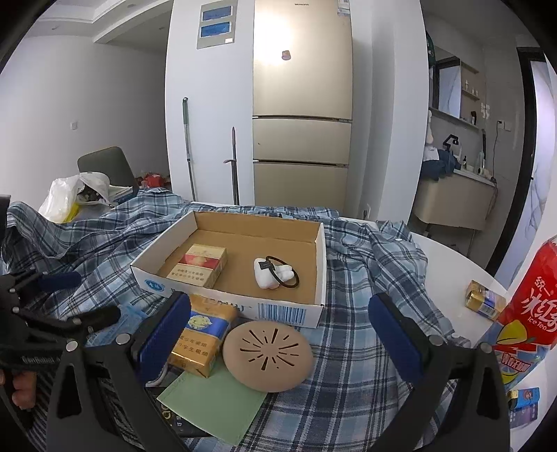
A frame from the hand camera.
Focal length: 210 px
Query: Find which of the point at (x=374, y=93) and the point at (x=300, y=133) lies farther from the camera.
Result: point at (x=374, y=93)
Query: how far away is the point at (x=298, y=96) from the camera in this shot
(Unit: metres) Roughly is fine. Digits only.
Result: 0.92
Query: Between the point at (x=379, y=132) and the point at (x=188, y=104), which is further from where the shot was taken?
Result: point at (x=188, y=104)
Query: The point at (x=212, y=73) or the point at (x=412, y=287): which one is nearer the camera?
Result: point at (x=412, y=287)
